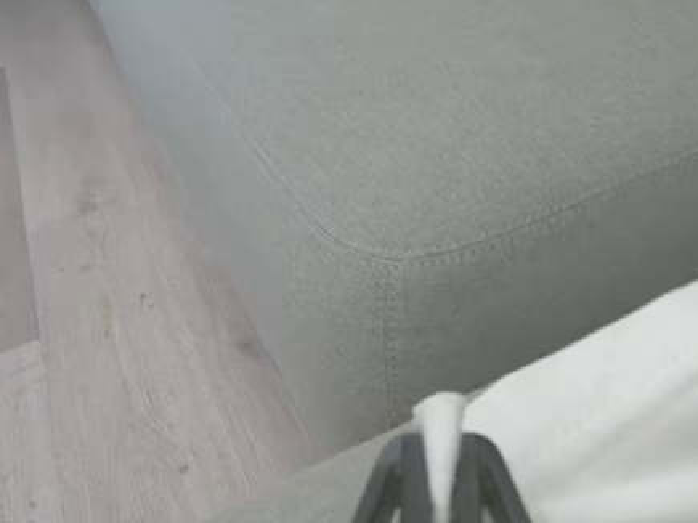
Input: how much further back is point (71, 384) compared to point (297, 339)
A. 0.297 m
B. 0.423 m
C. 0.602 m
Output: B
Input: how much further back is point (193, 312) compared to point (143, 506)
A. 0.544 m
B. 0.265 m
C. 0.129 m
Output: B
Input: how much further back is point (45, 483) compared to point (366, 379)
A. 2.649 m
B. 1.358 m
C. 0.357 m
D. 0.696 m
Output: C
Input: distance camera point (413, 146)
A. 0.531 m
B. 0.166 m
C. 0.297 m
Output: A
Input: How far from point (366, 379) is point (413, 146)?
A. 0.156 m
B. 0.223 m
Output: A
